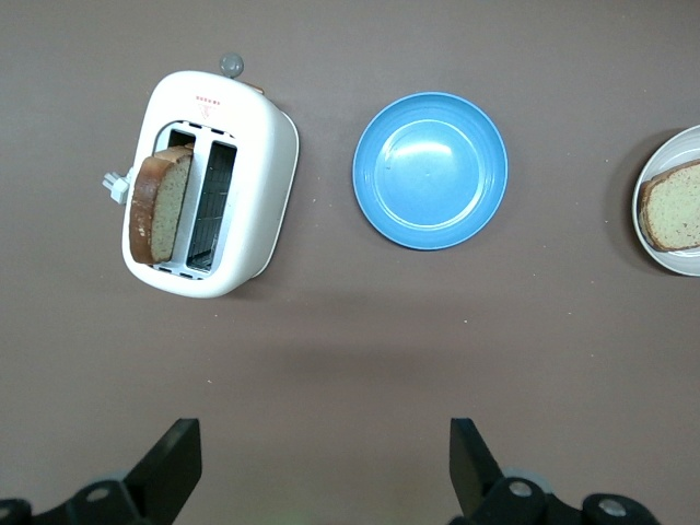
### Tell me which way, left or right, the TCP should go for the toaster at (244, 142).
left

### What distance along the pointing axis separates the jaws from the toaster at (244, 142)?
roughly 25.7 cm

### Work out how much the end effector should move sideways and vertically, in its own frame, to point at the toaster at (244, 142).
left by 9.5 cm and up by 16.0 cm

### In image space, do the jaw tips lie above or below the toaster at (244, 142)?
below

